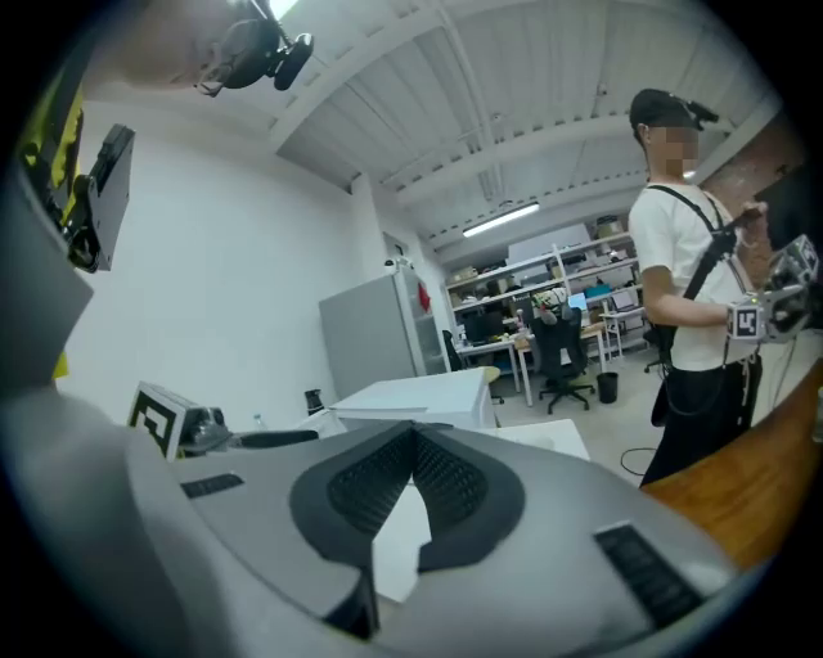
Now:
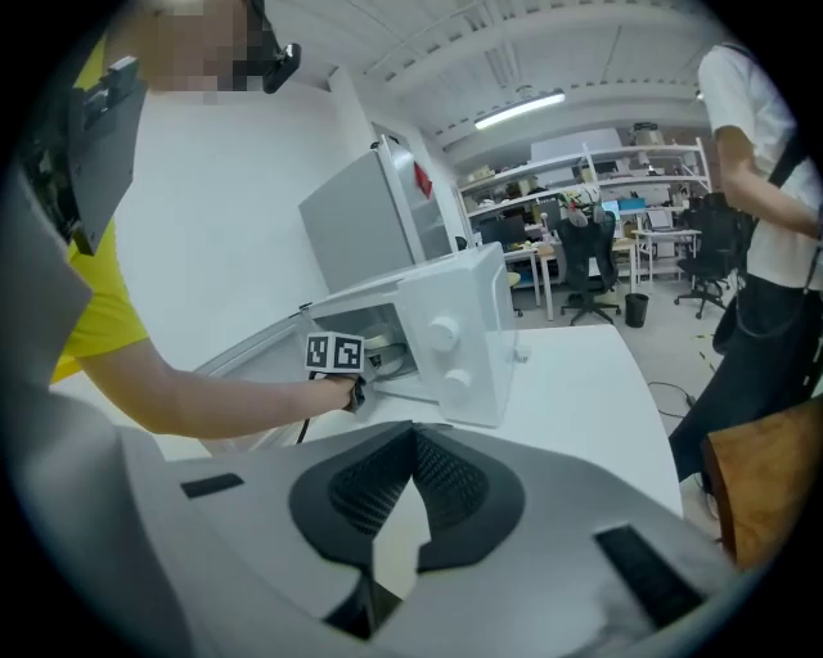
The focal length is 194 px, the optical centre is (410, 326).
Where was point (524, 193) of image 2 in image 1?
[502, 290]
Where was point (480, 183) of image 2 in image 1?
[464, 282]
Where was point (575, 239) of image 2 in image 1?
[547, 334]
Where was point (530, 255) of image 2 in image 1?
[508, 346]
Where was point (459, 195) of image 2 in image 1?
[446, 293]
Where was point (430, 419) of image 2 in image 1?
hidden
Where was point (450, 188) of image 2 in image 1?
[439, 286]
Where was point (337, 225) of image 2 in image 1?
[351, 328]
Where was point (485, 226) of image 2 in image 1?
[468, 319]
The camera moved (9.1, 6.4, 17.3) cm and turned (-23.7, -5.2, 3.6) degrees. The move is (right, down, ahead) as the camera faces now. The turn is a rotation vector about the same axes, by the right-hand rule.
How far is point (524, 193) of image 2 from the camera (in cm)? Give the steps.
In image 1: (502, 290)
Lens distortion: too large to triangulate
Depth ≈ 240.0 cm
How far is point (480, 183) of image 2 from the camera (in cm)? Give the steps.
In image 1: (464, 282)
Lens distortion: too large to triangulate
Depth ≈ 243.4 cm
